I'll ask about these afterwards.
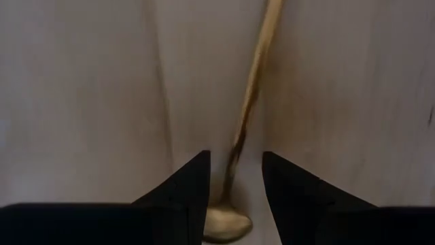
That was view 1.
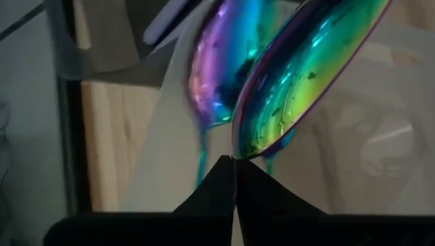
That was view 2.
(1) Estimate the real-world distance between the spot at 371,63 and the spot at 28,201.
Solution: about 225.0 cm
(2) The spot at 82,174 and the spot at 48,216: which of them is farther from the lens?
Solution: the spot at 48,216
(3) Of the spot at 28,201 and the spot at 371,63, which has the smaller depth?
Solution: the spot at 371,63
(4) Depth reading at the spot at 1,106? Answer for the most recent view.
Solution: about 195.3 cm
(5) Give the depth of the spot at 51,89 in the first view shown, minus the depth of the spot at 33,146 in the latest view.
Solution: -161.6 cm
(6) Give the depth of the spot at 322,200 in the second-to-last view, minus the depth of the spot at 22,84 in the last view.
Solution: -177.7 cm
